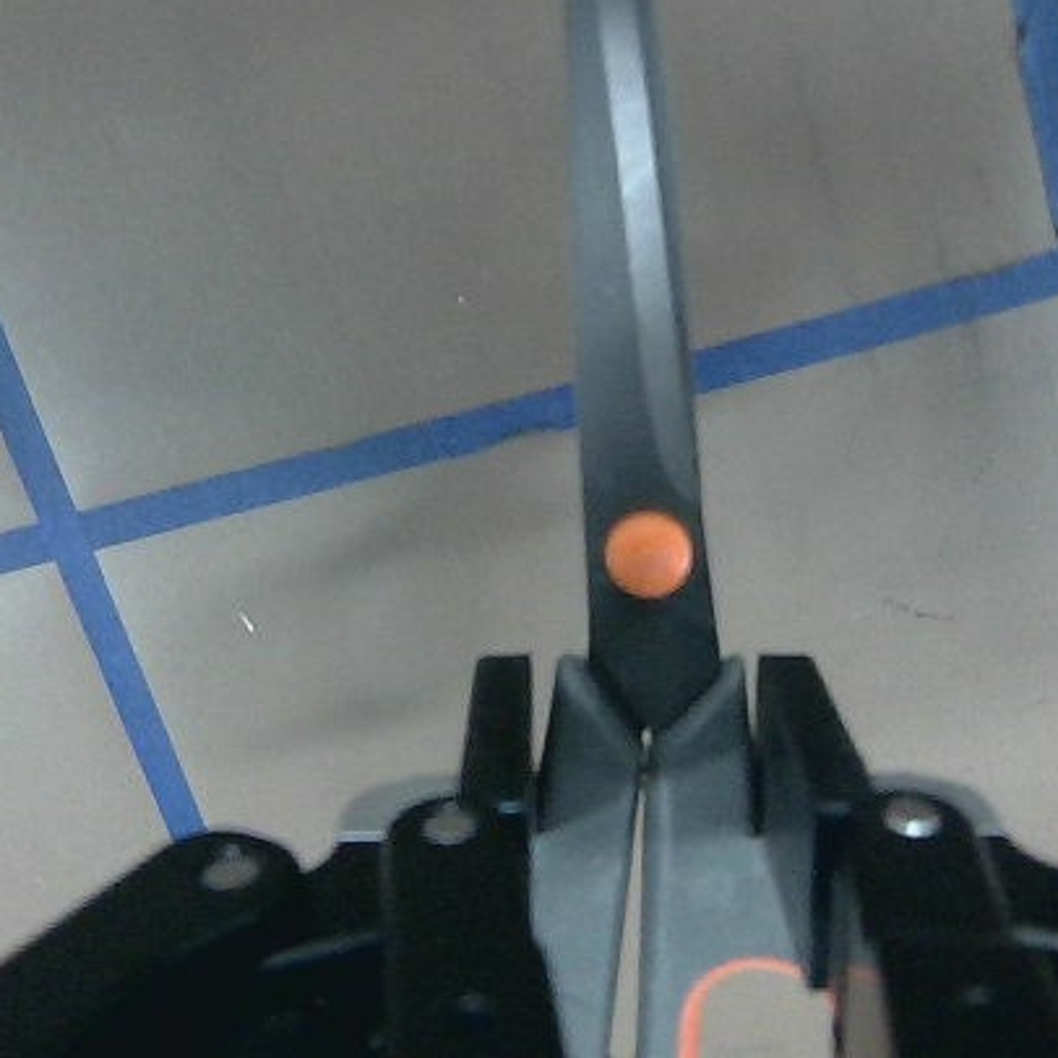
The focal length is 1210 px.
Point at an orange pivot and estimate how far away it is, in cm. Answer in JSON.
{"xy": [650, 543], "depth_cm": 14.1}
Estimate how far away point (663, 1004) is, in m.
0.143
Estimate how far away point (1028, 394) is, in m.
0.263
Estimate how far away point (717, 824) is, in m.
0.141
